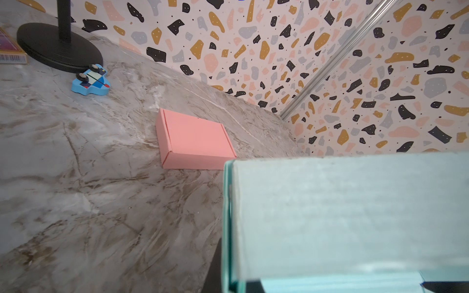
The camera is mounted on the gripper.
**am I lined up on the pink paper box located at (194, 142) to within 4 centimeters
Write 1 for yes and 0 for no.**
0

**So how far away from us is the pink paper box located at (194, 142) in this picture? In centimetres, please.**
31.7 centimeters.

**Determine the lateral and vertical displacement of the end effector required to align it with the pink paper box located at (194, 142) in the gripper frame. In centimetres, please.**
6.8 centimeters to the left; 3.7 centimeters down.

